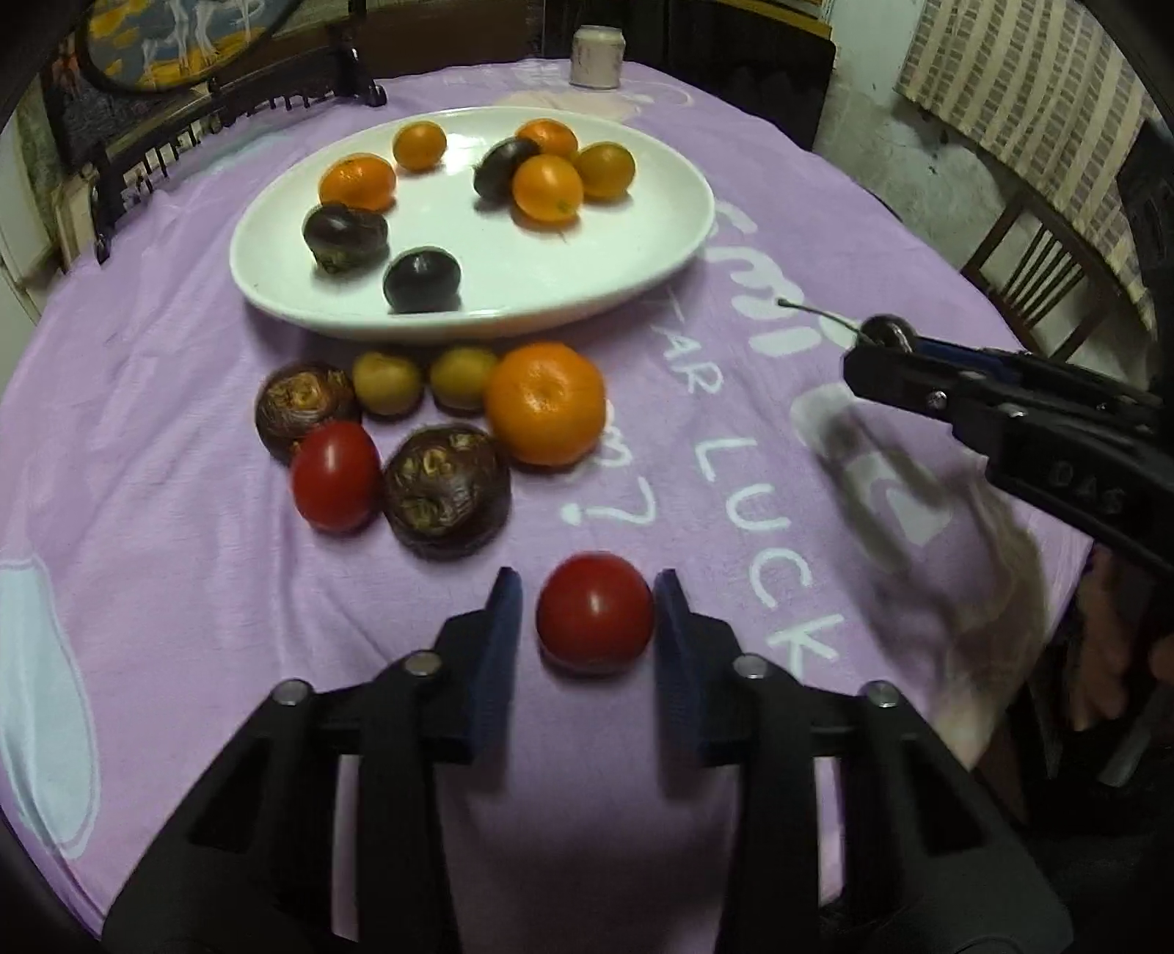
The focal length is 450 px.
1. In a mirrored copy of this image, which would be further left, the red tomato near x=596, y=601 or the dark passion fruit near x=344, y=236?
the red tomato
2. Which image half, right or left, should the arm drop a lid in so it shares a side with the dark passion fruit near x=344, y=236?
left
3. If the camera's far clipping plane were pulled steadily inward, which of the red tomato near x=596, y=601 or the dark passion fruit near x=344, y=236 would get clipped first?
the dark passion fruit
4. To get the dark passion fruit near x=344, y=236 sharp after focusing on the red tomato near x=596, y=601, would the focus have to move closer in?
no
